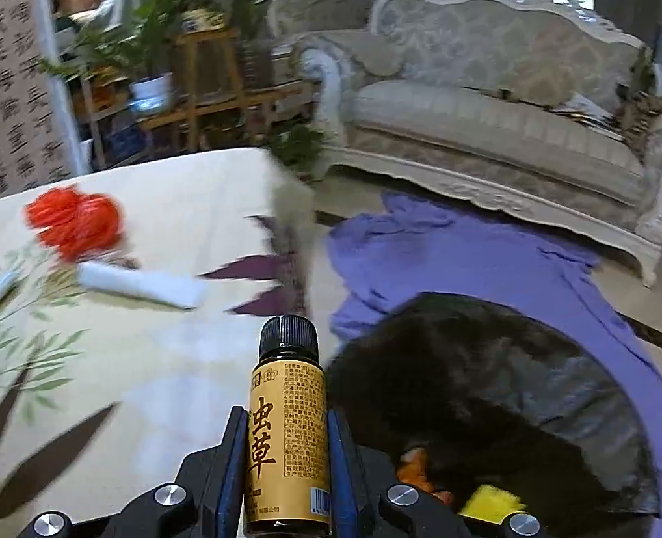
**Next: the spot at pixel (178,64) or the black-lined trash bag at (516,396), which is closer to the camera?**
the black-lined trash bag at (516,396)

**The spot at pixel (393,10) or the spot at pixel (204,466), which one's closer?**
the spot at pixel (204,466)

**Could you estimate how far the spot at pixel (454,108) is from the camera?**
145 centimeters

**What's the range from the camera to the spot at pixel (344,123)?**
170 centimeters

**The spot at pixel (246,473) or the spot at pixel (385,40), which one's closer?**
the spot at pixel (246,473)

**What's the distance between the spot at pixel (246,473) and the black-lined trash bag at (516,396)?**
27 centimeters

